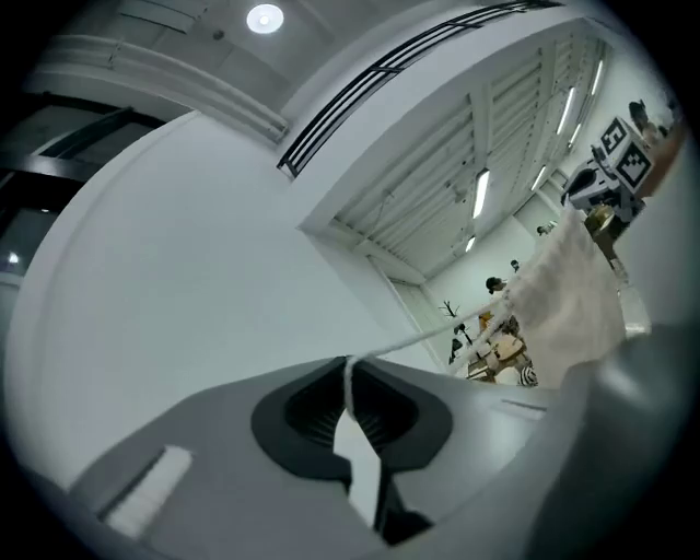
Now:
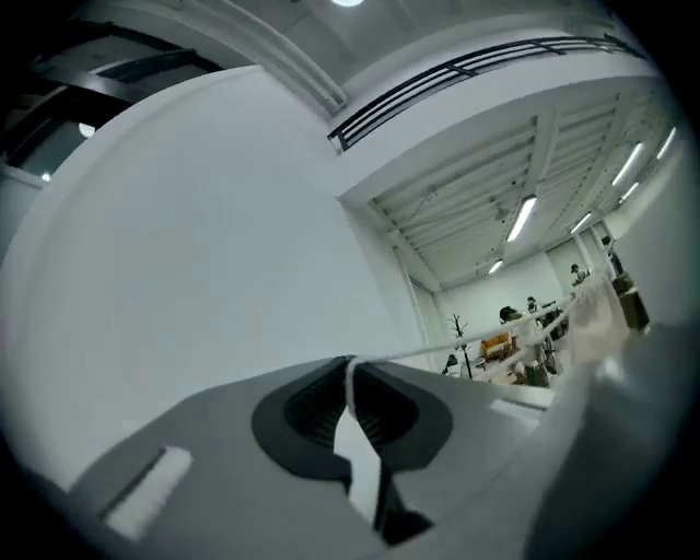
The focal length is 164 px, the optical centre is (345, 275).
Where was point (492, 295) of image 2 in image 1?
[475, 271]
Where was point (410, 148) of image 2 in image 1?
[355, 161]
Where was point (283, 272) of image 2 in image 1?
[259, 321]
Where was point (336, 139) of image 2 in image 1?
[285, 167]
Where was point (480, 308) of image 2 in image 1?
[467, 287]
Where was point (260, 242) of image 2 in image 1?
[229, 298]
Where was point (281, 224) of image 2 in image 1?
[246, 273]
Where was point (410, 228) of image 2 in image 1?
[378, 233]
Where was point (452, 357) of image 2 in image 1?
[455, 341]
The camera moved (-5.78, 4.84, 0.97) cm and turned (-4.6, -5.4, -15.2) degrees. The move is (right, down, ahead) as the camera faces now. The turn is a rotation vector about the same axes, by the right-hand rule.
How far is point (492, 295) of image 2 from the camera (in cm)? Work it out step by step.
Same point in image 1: (475, 271)
Lens distortion: too large to triangulate
Estimated depth ≈ 420.1 cm
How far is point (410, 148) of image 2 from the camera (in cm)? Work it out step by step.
Same point in image 1: (355, 161)
Lens distortion: too large to triangulate
Estimated depth ≈ 81.5 cm
